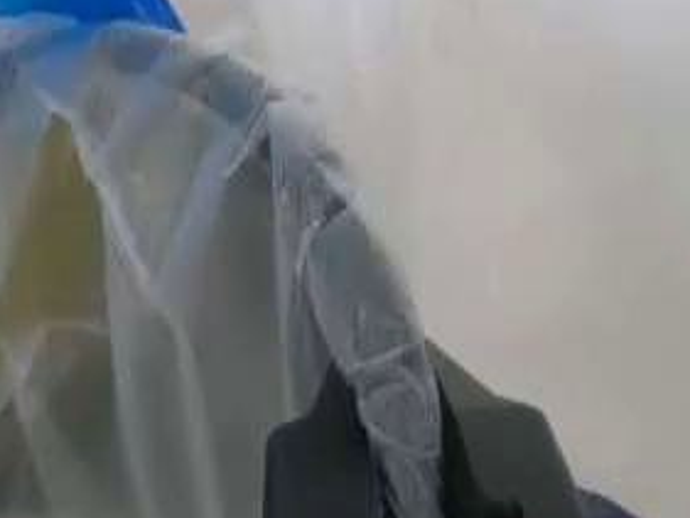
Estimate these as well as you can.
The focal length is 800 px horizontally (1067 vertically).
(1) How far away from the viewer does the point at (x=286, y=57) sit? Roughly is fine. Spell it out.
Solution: thirty-six centimetres
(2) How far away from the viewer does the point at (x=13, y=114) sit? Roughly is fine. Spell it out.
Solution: fifteen centimetres
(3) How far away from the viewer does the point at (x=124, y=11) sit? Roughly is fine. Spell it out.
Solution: sixteen centimetres
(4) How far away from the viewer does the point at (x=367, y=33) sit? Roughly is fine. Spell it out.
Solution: thirty-six centimetres
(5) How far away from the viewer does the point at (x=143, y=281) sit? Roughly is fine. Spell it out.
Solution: fourteen centimetres
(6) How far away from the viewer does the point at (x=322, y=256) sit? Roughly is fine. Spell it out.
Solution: eleven centimetres
